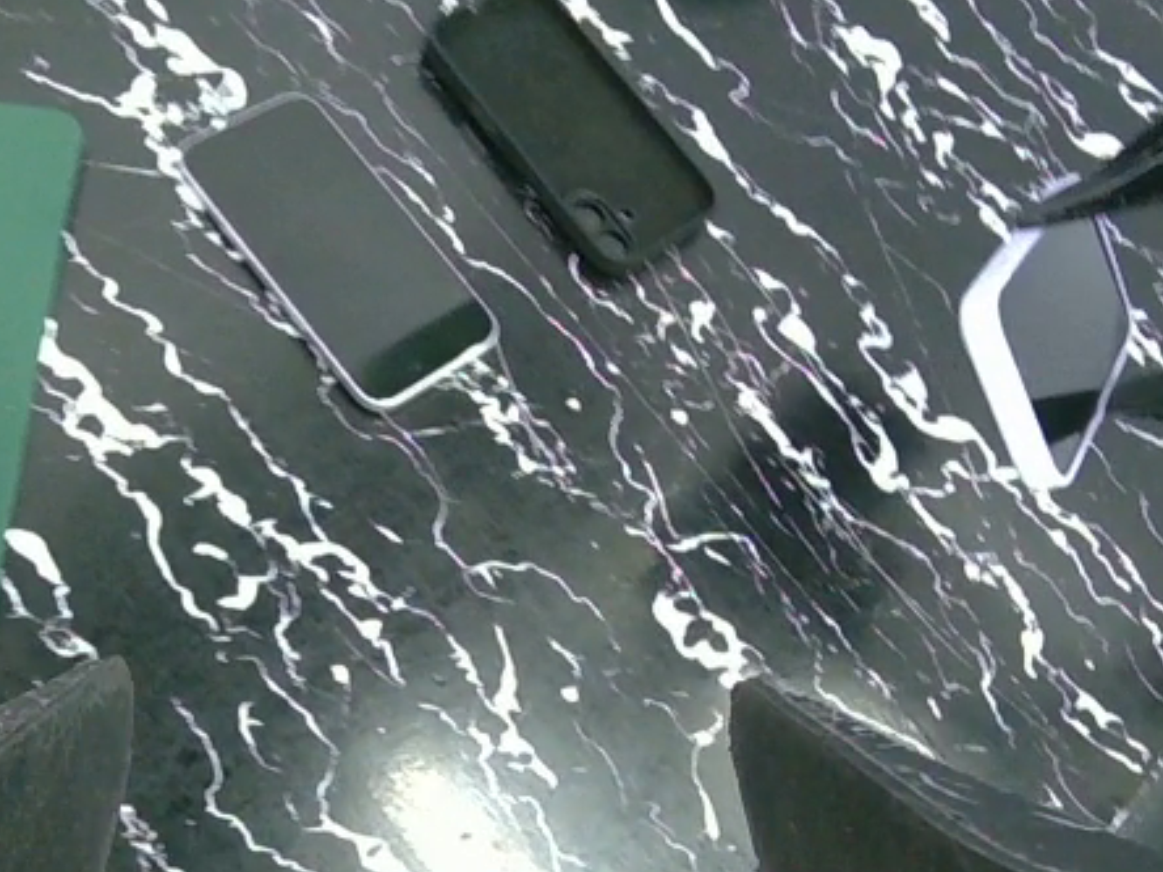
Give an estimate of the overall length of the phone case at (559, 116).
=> 0.15 metres
